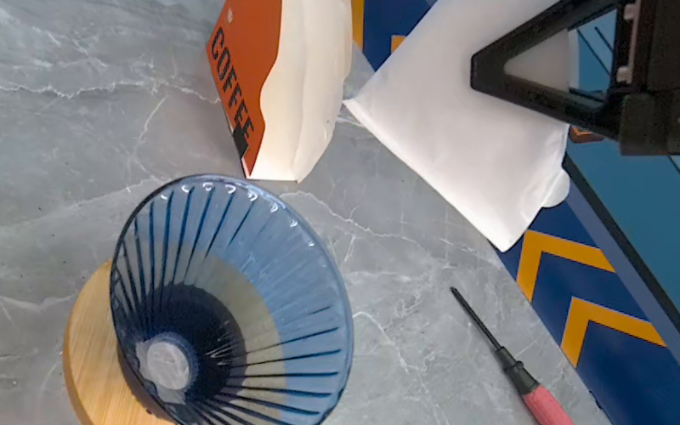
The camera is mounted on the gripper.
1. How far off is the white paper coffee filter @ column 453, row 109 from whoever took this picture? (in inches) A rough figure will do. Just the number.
12
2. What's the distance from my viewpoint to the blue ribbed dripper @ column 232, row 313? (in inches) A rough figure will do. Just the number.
10
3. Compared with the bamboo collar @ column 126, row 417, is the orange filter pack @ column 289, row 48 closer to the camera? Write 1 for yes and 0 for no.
0
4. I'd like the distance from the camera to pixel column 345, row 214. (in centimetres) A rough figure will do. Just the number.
52
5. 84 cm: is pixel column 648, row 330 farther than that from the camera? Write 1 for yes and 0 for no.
0
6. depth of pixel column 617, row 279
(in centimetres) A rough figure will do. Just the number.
64
